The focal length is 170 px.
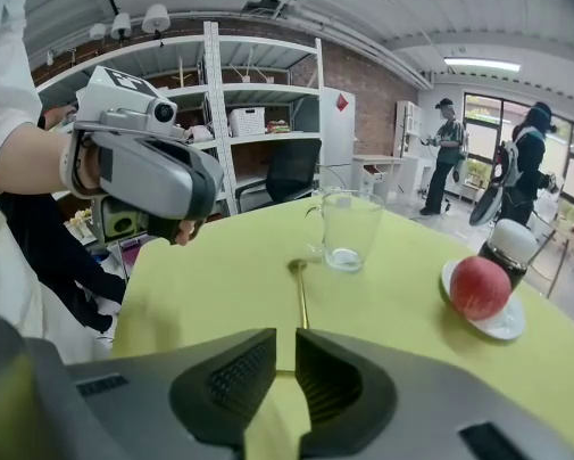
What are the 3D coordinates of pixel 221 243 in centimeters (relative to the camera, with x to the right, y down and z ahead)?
(-12.9, 2.5, 32.2)

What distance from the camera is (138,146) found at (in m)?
0.072

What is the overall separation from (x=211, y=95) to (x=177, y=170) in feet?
4.566

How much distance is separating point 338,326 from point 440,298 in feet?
0.470

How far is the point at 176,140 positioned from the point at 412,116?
4.385 meters

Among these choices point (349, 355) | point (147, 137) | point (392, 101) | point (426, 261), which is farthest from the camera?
point (392, 101)

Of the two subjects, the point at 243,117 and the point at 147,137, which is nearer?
the point at 147,137

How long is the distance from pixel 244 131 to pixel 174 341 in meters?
1.416

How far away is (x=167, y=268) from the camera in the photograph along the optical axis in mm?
257

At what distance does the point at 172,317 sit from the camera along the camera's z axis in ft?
0.562

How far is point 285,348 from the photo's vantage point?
140 mm

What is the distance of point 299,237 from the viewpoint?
12.70 inches

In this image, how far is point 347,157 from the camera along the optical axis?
6.267 ft

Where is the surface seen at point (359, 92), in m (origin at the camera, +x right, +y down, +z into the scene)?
(1.180, -2.258, 2.295)

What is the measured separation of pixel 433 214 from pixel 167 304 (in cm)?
326.6

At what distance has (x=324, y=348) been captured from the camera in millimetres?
73

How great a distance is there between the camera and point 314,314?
0.173 meters

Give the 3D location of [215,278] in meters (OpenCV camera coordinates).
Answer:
(-0.106, 0.070, 0.234)

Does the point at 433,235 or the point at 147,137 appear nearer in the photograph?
the point at 147,137

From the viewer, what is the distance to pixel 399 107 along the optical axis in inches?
107.78

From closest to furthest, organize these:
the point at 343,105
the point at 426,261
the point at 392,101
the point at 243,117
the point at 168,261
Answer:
the point at 426,261 → the point at 168,261 → the point at 243,117 → the point at 343,105 → the point at 392,101

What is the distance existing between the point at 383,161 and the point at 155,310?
2.980 meters

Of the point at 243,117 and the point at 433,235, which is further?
the point at 243,117
